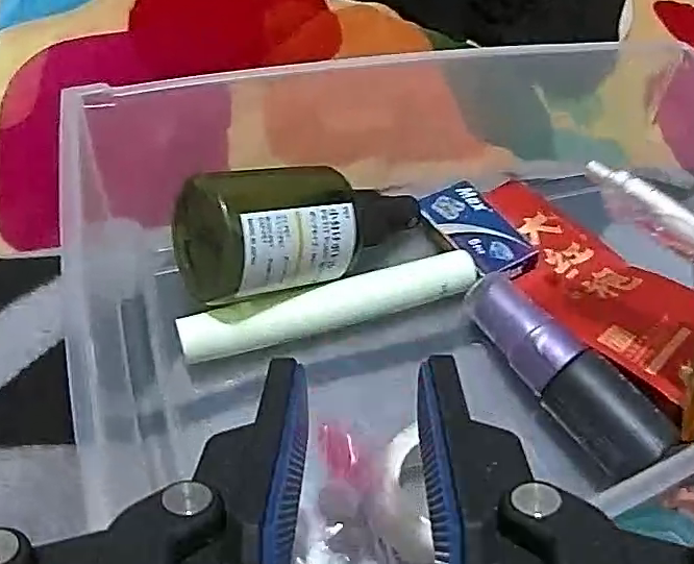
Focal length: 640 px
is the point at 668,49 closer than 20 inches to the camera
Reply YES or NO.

YES.

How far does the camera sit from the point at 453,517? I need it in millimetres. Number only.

81

